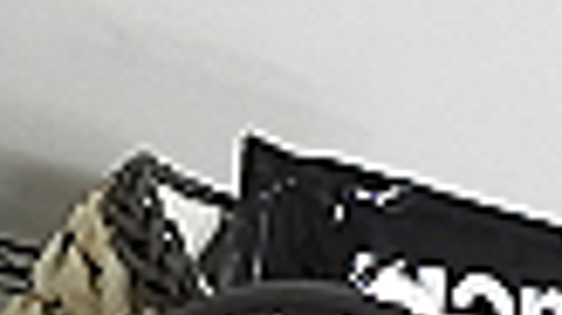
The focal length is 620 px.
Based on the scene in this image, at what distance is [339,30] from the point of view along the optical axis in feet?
1.601

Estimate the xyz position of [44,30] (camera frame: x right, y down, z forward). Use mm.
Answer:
(-143, -77, 422)

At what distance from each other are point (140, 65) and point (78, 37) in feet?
0.139

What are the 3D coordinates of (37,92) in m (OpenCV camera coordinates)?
(-0.157, -0.041, 0.444)

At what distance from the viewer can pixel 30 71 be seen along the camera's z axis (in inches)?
17.09

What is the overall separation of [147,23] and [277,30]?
0.299 ft

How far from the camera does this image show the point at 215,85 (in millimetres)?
484

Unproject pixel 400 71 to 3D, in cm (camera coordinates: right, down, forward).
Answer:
(10.4, -7.3, 52.9)

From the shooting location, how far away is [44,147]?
0.467 meters

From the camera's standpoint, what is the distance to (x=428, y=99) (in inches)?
21.91

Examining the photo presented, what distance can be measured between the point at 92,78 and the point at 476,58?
0.317 m

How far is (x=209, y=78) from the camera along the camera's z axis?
1.566 ft

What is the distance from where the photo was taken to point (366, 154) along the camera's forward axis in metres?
0.576

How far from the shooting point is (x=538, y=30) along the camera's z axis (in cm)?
55.0

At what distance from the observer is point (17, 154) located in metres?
0.463

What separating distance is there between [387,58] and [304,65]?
0.072 m

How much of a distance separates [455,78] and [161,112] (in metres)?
0.258
